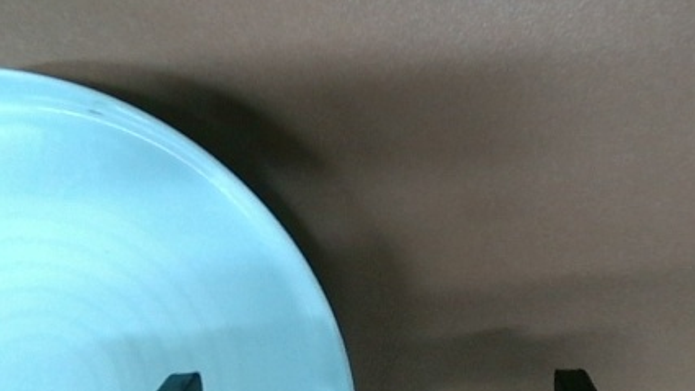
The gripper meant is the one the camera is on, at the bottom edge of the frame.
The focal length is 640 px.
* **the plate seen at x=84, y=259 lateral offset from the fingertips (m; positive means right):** -0.081
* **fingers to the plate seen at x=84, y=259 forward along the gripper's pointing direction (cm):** 1.2
